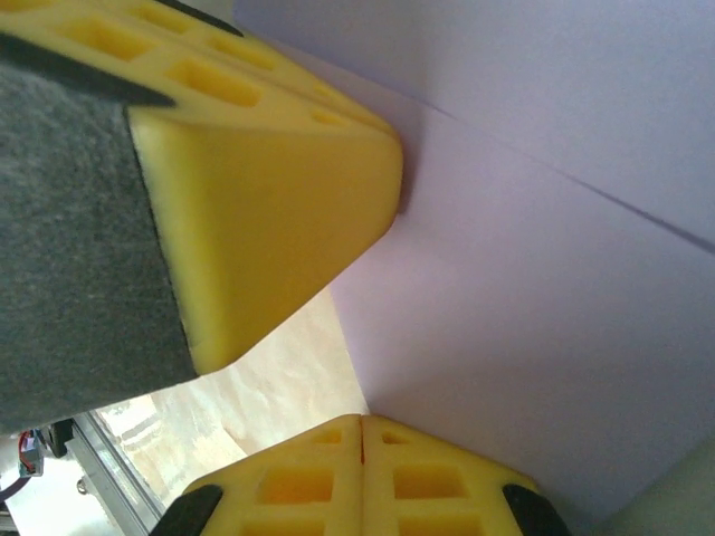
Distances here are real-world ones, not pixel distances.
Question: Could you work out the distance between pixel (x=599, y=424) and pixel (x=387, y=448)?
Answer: 1.3 inches.

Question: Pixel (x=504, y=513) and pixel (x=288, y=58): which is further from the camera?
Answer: Pixel (x=288, y=58).

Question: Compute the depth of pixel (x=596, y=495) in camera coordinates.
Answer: 2.5 inches.

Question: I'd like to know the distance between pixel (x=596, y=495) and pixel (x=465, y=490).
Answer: 0.8 inches.

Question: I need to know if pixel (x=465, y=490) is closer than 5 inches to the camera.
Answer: Yes.

